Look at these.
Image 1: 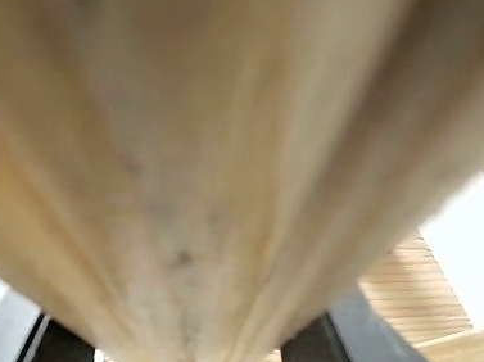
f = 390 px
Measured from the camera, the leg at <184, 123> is 39 millimetres away.
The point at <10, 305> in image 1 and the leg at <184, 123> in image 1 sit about 51 millimetres from each other.
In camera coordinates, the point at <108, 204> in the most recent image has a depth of 45 millimetres.
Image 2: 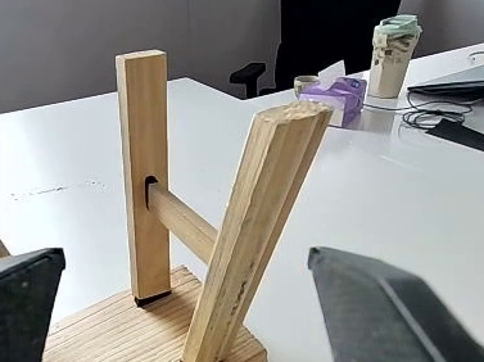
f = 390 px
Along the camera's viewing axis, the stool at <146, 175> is 314 millimetres out.
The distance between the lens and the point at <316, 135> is 182 millimetres.
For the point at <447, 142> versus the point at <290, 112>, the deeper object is the point at <447, 142>.
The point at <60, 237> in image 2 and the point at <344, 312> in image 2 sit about 458 millimetres from each other.
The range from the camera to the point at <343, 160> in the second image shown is 653 millimetres.
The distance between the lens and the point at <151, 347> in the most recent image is 297 millimetres.
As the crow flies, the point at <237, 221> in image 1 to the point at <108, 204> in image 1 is 16 millimetres.
